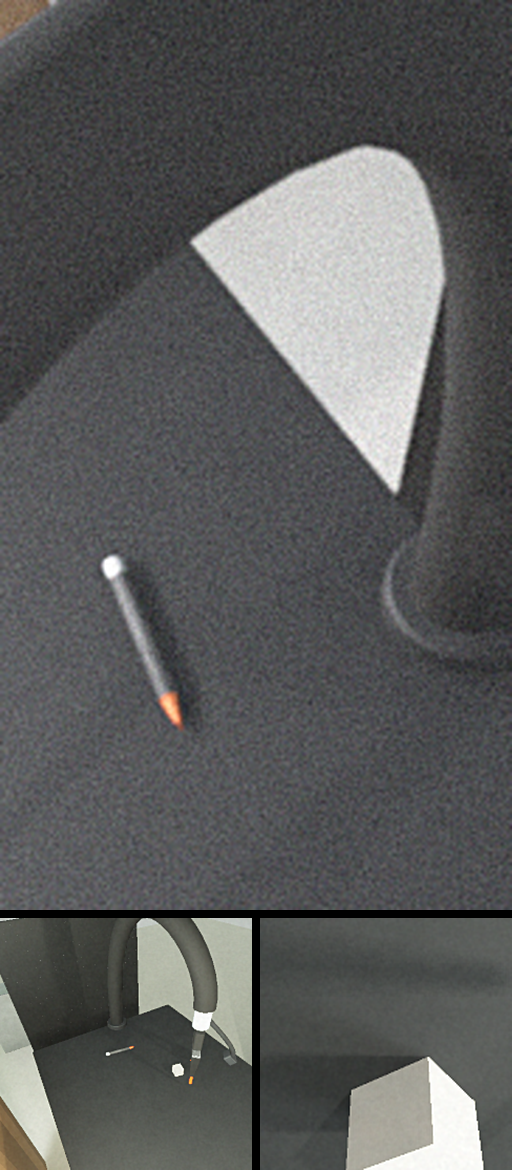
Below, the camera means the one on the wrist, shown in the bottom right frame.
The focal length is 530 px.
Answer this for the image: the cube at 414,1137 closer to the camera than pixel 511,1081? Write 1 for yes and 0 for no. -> 1
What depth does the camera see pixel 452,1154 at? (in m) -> Somewhere near 0.144 metres.
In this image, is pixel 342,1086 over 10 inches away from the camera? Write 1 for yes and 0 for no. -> 0
